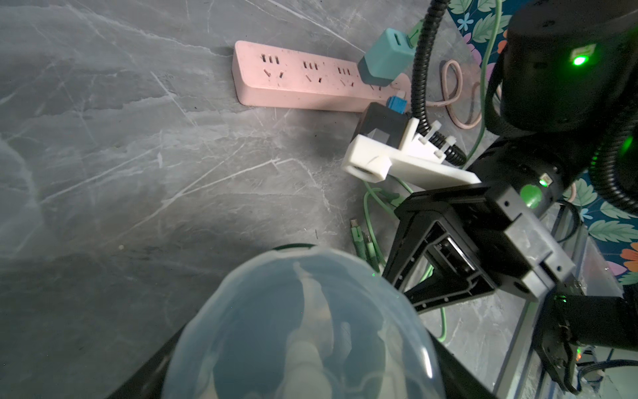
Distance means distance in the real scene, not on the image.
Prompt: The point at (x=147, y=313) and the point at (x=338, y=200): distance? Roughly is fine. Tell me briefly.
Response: Just about 17 cm.

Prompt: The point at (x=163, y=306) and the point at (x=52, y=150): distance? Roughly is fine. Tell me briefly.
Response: Just about 12 cm.

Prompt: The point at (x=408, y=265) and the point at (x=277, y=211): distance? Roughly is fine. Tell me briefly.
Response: Just about 11 cm.

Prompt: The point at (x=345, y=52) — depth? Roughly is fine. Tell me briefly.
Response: That's 30 cm.

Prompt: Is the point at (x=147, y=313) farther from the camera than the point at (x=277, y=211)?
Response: no

